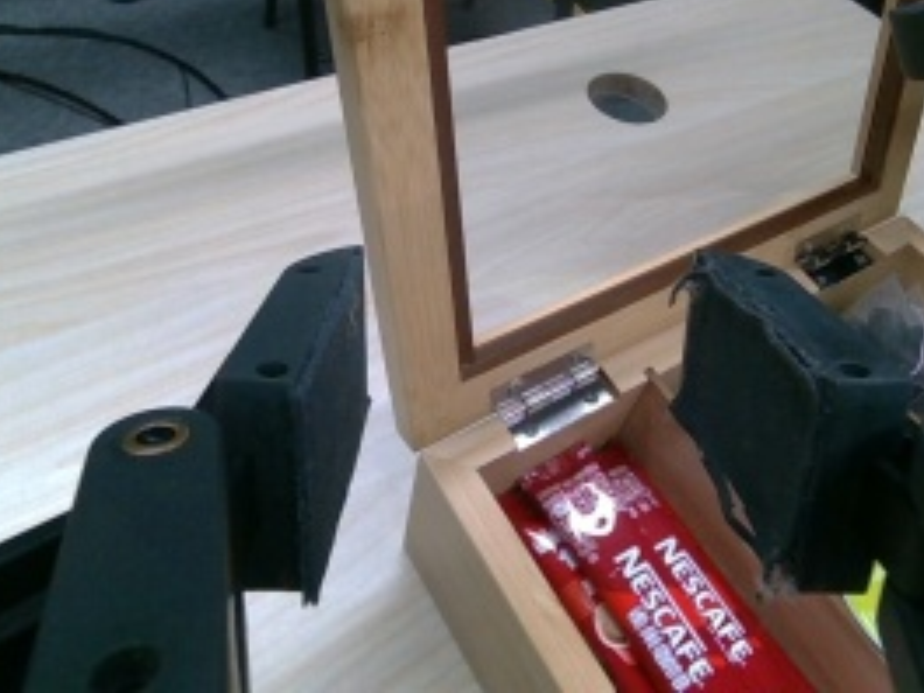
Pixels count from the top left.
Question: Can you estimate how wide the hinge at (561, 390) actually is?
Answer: about 1.9cm

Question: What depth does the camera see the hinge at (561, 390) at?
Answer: about 23.6cm

